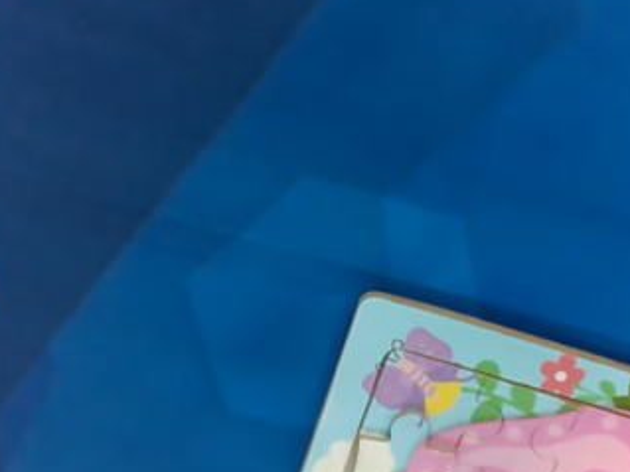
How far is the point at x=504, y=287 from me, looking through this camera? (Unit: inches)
10.1in, roughly.
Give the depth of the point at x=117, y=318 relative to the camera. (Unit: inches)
Roughly 10.5in from the viewpoint.
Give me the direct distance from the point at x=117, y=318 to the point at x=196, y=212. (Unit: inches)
Around 1.6in.
